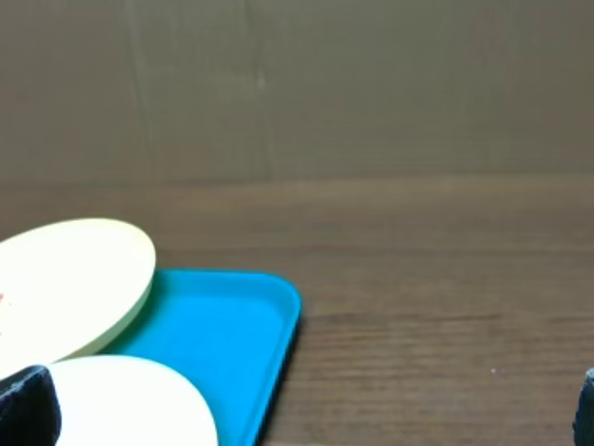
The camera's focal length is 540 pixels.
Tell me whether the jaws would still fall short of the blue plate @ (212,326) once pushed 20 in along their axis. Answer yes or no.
No.
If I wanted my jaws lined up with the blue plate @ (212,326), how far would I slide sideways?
7.7 cm to the left.
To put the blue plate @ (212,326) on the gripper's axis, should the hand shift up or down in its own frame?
Down.
